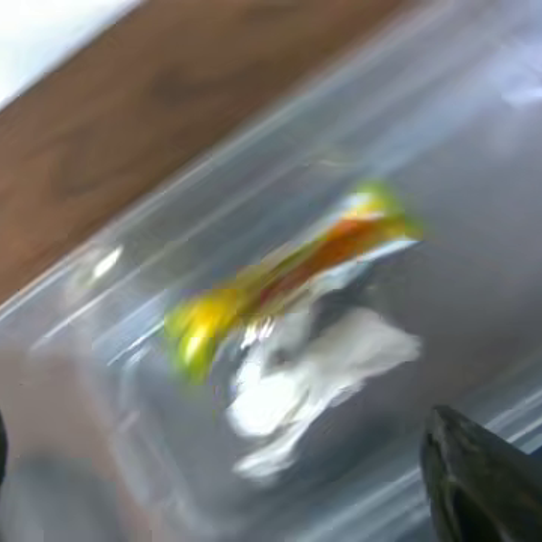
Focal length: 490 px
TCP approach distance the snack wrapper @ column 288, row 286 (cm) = 14.3
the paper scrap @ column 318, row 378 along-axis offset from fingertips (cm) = 11.2
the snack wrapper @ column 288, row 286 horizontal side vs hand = right
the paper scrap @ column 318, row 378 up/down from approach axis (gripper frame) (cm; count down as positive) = 6.8
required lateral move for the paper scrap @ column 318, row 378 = right
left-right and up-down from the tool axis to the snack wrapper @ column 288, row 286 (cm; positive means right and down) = [3.9, 3.6]
